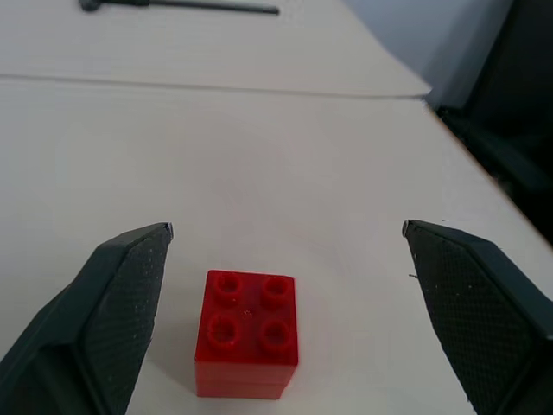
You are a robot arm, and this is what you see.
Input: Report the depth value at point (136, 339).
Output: 0.074 m
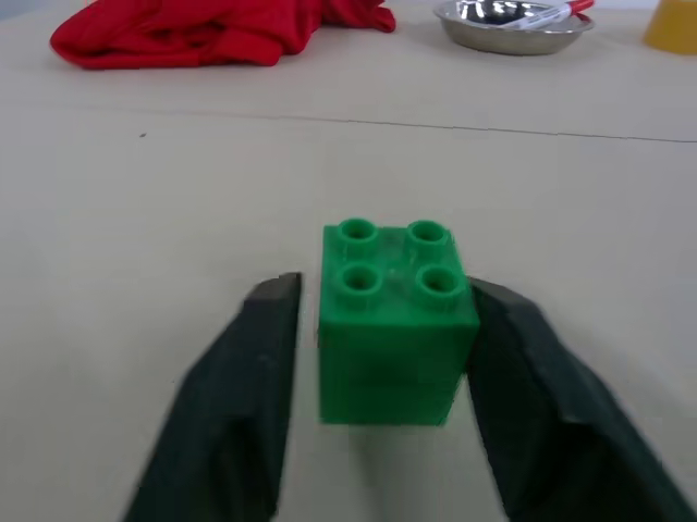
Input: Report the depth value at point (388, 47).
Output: 0.387 m
